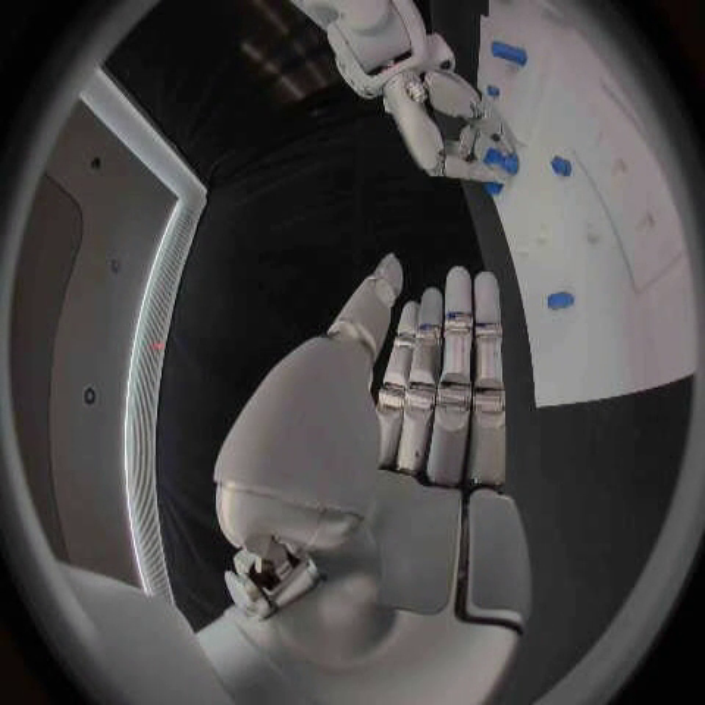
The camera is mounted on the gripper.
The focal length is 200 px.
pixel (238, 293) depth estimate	950 mm
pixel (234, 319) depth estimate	928 mm
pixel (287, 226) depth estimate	925 mm
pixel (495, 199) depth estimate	210 mm
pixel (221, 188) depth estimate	1226 mm
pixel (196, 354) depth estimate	974 mm
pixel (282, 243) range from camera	918 mm
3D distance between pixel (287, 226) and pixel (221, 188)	1003 mm
